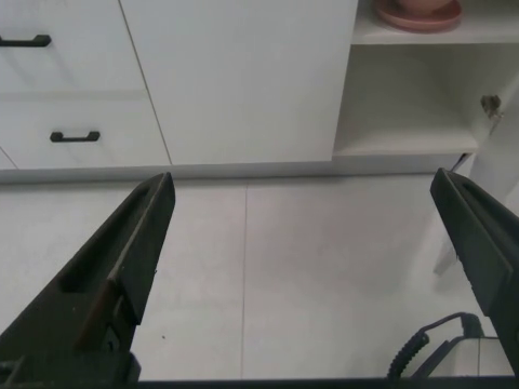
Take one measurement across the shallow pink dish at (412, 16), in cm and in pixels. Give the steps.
Physical size ≈ 15.2 cm
Edge pixels: (378, 16), (461, 16)
Apparent size = 461 − 378 = 83 px
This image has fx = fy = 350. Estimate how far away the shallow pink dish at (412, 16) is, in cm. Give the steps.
Distance from the camera = focal length × physical size ÷ apparent size = 350 × 15.2 ÷ 83 = 64.1 cm
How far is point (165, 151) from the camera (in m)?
0.821
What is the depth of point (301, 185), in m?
0.966
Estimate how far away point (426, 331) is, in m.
0.725
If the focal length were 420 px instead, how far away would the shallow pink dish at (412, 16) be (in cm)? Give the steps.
Distance from the camera = focal length × physical size ÷ apparent size = 420 × 15.2 ÷ 83 = 76.9 cm
